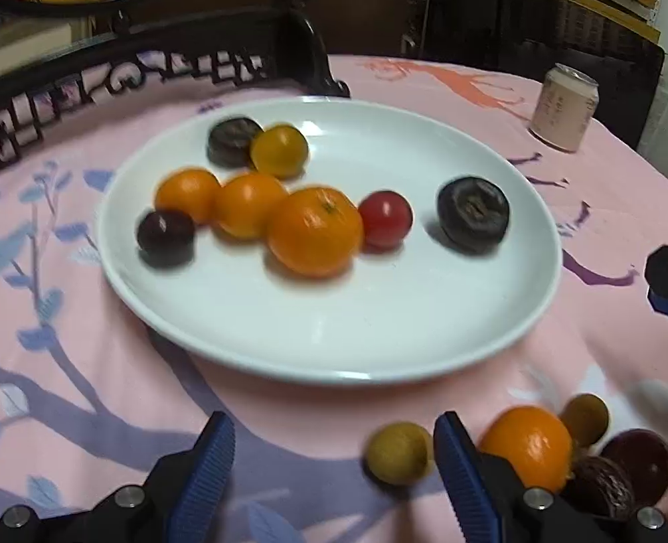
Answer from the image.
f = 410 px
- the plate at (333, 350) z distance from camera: 0.173 metres
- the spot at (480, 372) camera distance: 0.178 metres
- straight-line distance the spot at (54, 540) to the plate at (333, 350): 0.132 metres
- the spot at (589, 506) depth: 0.106 metres
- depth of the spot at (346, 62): 0.493 metres
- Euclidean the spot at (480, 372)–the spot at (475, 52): 2.479 metres
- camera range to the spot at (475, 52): 2.090 metres
